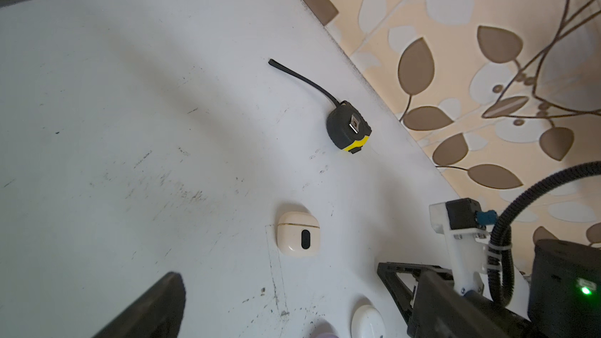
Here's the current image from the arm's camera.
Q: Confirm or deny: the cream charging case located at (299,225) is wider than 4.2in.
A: nope
